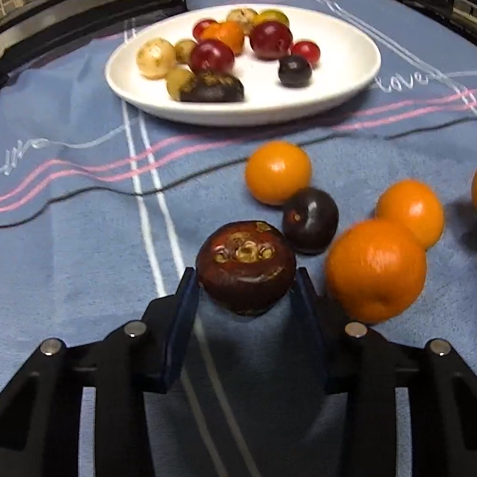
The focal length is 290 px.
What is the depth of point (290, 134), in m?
0.19
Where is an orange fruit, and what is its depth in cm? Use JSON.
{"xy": [374, 268], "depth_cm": 9.8}
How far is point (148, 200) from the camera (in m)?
0.17
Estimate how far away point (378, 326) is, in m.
0.12
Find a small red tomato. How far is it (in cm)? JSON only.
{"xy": [308, 50], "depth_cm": 23.2}
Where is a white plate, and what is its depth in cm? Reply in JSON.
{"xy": [348, 67], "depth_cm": 23.9}
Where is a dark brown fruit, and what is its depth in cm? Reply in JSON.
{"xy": [245, 264], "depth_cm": 10.9}
